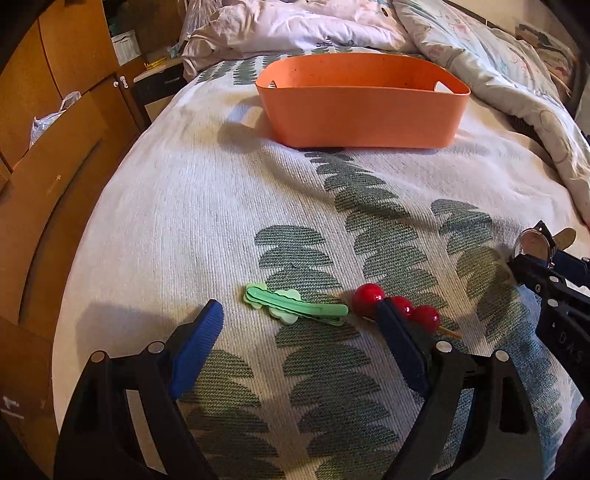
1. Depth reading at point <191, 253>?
139 millimetres
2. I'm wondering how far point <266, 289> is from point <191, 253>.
57 millimetres
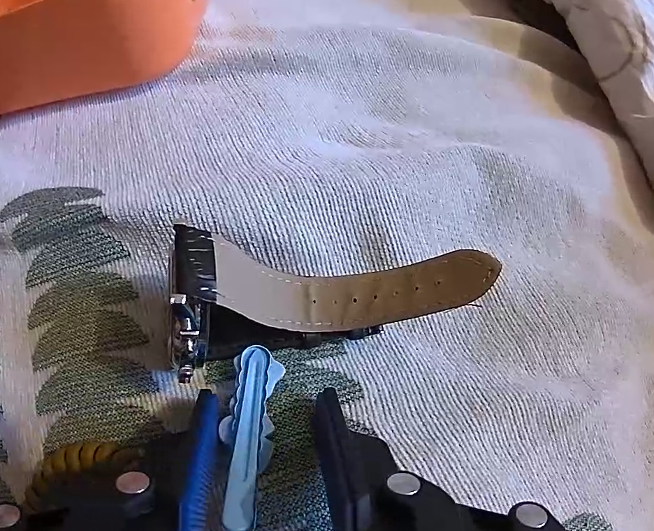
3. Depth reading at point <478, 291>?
115 millimetres
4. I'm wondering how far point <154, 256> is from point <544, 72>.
258 millimetres
